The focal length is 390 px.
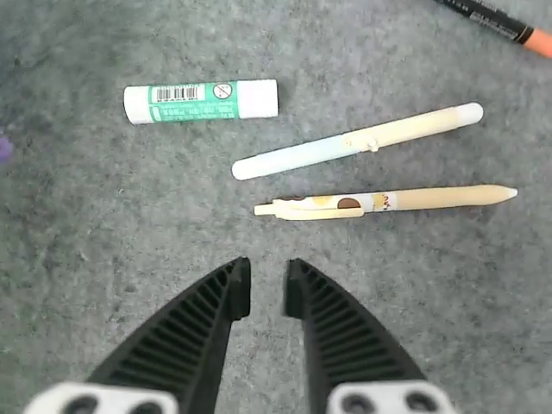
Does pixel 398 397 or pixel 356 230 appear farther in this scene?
pixel 356 230

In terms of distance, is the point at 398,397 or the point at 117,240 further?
the point at 117,240

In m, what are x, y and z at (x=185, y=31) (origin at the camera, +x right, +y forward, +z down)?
(-0.051, 0.232, -0.101)

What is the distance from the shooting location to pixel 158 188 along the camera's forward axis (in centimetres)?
22.8

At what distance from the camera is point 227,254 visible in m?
0.22

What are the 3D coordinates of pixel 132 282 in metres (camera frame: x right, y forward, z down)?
(-0.079, 0.225, 0.046)

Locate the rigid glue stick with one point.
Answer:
(200, 101)

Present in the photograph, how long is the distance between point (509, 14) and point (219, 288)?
0.730ft

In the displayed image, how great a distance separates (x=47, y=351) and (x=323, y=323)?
196 mm

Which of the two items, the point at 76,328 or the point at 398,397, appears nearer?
the point at 398,397

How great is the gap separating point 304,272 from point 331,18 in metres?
0.16

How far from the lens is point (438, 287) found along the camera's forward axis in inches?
8.54

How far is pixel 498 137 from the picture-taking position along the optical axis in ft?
0.71

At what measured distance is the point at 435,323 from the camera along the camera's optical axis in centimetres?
21.6

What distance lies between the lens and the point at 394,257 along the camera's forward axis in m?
0.22

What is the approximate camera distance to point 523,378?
0.700ft

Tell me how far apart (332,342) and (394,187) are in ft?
0.47

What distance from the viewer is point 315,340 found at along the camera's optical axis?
0.10 m
